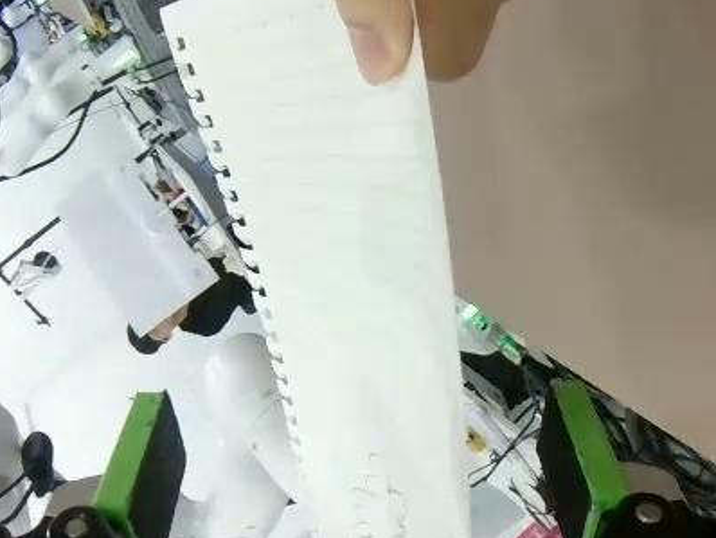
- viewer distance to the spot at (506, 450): 1164 millimetres.
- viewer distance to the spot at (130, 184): 2384 millimetres.
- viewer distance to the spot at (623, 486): 106 millimetres.
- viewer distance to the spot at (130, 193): 2376 millimetres.
